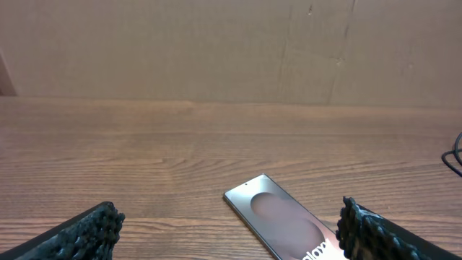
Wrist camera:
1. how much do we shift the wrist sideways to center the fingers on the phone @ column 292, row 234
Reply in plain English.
The lateral offset of the phone @ column 292, row 234 from the gripper fingertips is 7.4 centimeters to the right.
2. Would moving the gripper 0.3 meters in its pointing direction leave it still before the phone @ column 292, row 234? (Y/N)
N
